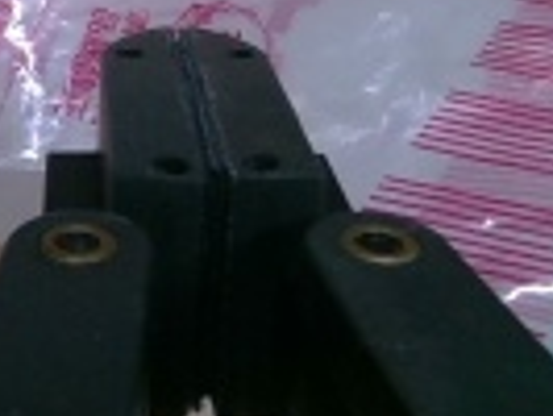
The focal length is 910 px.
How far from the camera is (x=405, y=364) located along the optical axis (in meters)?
0.066

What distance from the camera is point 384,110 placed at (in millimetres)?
136

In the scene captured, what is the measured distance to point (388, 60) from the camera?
141 millimetres

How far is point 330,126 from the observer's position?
13.3cm

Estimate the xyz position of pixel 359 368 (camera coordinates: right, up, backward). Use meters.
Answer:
(0.006, -0.011, -0.068)

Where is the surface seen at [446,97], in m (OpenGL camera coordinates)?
(0.024, 0.016, -0.137)

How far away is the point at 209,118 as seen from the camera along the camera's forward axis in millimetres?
95

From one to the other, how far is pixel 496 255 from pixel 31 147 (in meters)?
0.065

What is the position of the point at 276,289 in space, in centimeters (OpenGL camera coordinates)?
(0.0, -0.7, -8.7)

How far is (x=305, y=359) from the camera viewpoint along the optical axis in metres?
0.081

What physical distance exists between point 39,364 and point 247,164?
33 mm

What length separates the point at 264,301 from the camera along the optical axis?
87 mm

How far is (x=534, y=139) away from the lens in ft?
0.443

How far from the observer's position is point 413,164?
13.1 centimetres
